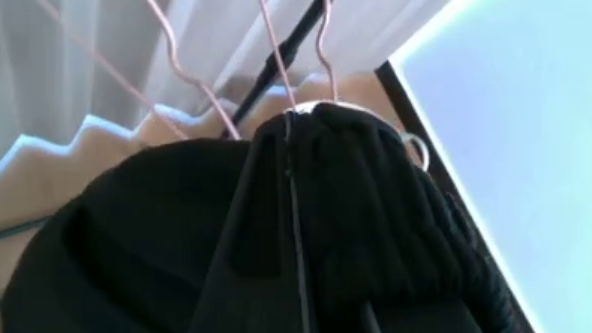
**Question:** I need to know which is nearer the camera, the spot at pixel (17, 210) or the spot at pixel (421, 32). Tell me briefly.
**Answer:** It's the spot at pixel (17, 210).

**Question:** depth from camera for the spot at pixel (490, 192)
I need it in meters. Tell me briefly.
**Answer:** Maybe 1.68 m.

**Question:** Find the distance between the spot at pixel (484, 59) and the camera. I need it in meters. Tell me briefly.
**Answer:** Roughly 1.56 m from the viewpoint.

